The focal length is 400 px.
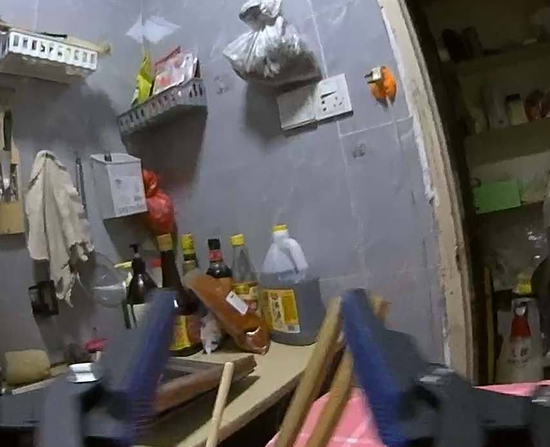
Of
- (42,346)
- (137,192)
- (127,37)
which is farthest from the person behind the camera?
(127,37)

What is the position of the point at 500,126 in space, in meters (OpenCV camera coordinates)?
(1.148, -0.468, 1.738)

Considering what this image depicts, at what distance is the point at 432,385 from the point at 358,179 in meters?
0.759

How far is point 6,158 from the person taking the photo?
0.738 m

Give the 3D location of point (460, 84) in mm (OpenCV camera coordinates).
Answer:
(979, -703, 1828)

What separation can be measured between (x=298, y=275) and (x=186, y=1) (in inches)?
33.69

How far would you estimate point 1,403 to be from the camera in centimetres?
7.3

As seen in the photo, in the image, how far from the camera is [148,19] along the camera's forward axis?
1.125m

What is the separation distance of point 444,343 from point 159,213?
0.770 metres

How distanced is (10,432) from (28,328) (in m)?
0.855

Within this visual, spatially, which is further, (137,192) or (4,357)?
(137,192)

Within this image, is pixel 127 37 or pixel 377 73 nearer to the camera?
pixel 377 73

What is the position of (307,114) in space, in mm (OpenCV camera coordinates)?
(73, -241, 857)

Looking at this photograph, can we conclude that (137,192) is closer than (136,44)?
Yes

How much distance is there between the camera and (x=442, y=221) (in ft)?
2.436

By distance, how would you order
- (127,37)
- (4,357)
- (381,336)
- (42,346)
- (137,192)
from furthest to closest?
(127,37)
(137,192)
(42,346)
(4,357)
(381,336)

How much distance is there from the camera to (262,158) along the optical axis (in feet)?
3.066

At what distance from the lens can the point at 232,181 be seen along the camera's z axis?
983 millimetres

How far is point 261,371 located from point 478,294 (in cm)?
105.6

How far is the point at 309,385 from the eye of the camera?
144 mm

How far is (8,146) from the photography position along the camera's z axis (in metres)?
0.744

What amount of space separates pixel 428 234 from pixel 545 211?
2.290ft

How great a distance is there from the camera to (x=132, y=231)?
3.410 ft
